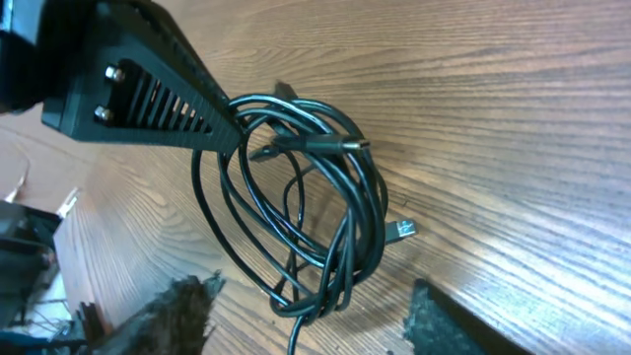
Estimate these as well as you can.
Between the surface at (x=107, y=208) and the surface at (x=494, y=26), the greater distance from the camera belongs to the surface at (x=107, y=208).
In terms of distance to the camera, between the surface at (x=506, y=220) and the surface at (x=433, y=332) the larger belongs to the surface at (x=506, y=220).
The z-distance from the camera to the surface at (x=587, y=61) is 21.6 cm.
The distance from the surface at (x=506, y=220) to the surface at (x=433, y=332) is 16.1 cm.
Comparing how far the surface at (x=559, y=312) and the surface at (x=91, y=29) are from the camera, the farther is the surface at (x=559, y=312).
In the real scene, the surface at (x=91, y=29) and the surface at (x=107, y=208) are separated by 63.0 cm, point to point.
